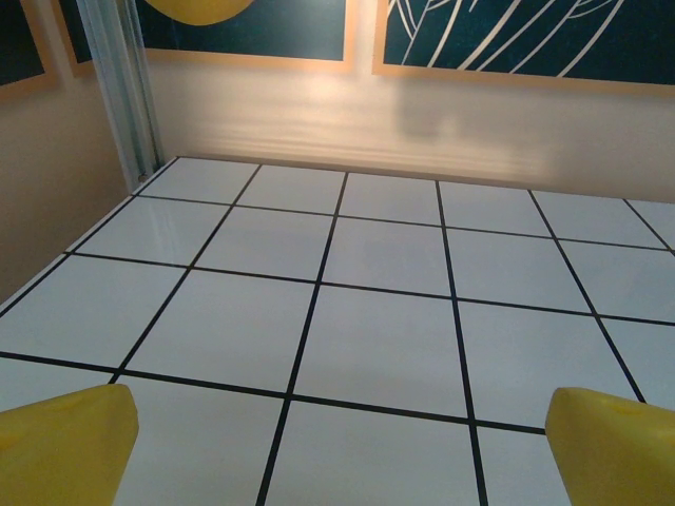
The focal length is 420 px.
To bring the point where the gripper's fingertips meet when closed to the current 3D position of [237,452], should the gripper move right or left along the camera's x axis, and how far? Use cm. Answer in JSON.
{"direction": "left", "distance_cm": 4.9}

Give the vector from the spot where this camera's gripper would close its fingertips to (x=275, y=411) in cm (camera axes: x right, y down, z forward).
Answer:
(-3.3, 4.9, 12.8)

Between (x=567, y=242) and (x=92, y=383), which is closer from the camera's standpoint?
(x=92, y=383)

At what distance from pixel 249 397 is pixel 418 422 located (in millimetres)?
92

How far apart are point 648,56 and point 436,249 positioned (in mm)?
283

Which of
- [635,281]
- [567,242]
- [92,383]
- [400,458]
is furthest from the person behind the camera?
[567,242]

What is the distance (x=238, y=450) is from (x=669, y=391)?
0.25 metres

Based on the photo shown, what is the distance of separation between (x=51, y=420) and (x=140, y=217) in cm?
33.4

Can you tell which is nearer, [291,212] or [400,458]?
[400,458]

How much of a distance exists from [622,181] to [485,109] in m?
0.18

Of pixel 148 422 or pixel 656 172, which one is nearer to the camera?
pixel 148 422

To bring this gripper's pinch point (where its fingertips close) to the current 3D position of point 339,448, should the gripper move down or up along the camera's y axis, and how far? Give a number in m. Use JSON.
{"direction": "down", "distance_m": 0.062}

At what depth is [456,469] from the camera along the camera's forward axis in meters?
0.20

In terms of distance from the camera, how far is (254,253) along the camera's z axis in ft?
1.11

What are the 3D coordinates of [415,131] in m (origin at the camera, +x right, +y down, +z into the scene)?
(0.088, -0.137, 0.461)

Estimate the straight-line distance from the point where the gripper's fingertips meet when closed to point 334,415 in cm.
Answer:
13.8

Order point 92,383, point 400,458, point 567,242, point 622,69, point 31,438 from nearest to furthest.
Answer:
1. point 31,438
2. point 400,458
3. point 92,383
4. point 567,242
5. point 622,69

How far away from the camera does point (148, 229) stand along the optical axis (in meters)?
0.36

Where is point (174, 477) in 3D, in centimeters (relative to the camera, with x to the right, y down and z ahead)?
(-7.5, 10.3, 19.2)

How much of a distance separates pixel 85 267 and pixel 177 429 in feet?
0.56

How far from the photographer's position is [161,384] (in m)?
0.23

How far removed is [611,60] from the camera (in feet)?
1.31

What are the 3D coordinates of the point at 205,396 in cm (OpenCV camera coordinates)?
(-7.1, 7.7, 22.7)

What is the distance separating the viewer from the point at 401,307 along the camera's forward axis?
29.3cm

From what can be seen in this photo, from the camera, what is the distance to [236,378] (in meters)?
0.24

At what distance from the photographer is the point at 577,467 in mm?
84

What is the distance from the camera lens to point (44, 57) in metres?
0.36
